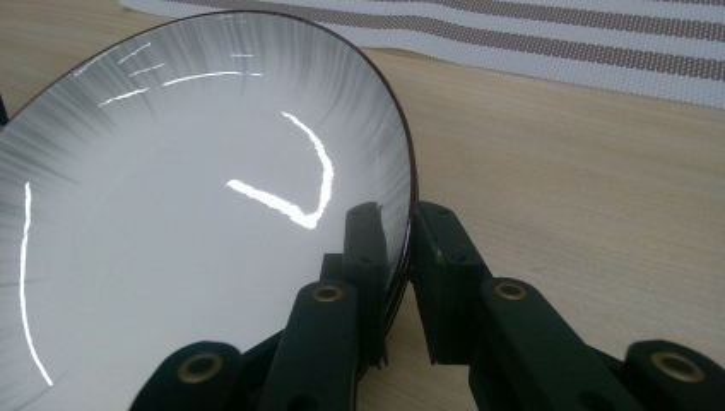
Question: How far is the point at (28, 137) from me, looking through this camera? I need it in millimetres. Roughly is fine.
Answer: 169 mm

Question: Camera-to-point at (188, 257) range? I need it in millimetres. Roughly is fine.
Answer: 161 mm

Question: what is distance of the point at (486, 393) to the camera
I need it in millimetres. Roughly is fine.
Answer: 66 mm

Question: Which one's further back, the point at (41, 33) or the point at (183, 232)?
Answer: The point at (41, 33)

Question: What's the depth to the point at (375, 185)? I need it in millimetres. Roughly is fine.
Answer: 138 mm

